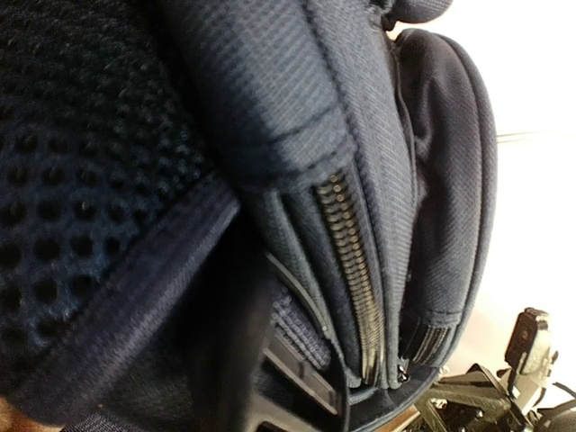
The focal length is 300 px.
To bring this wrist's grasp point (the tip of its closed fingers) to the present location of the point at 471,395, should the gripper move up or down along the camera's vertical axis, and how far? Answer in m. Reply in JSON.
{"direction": "down", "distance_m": 0.084}

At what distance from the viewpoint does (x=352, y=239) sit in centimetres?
8.0

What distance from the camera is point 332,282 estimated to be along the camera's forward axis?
85 millimetres

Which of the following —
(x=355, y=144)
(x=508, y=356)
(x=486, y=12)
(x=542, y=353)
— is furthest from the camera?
(x=486, y=12)

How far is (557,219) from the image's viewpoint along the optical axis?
1.987ft

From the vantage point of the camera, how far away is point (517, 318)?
8.29 inches

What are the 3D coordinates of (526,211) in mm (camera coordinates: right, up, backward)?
(643, 39, -672)

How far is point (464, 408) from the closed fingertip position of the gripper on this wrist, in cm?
18.9

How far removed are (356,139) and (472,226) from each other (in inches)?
2.81

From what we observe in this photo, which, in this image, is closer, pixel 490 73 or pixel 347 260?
pixel 347 260

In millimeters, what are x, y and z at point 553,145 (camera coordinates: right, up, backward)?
(757, 235, -647)

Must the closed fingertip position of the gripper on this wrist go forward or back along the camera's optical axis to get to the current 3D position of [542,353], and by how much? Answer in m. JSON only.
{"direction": "forward", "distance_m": 0.082}

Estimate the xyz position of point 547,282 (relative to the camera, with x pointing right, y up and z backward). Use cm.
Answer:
(65.2, -14.7, -58.7)

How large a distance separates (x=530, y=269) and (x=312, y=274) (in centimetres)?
82.9

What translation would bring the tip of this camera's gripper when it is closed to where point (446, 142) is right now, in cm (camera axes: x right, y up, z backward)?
(5.9, 8.6, -1.4)

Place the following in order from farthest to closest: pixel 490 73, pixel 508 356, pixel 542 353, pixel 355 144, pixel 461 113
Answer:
pixel 490 73 > pixel 508 356 > pixel 542 353 > pixel 461 113 > pixel 355 144

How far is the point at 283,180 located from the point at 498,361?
850 millimetres

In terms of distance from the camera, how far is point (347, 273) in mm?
85

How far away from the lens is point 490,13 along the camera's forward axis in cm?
38.5

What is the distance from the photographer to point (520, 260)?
2.146ft

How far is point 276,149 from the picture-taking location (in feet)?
0.211

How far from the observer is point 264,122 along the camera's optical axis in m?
0.061

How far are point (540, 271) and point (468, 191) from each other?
77.2 cm

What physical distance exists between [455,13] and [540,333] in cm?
53.9

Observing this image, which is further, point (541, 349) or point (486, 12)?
point (486, 12)

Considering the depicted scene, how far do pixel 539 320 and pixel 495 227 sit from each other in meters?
0.657

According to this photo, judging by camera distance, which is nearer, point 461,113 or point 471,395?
point 461,113
